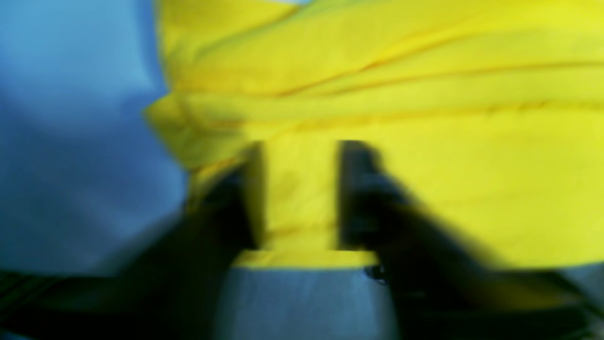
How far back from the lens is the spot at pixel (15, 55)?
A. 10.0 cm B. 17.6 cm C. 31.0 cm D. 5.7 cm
B. 17.6 cm
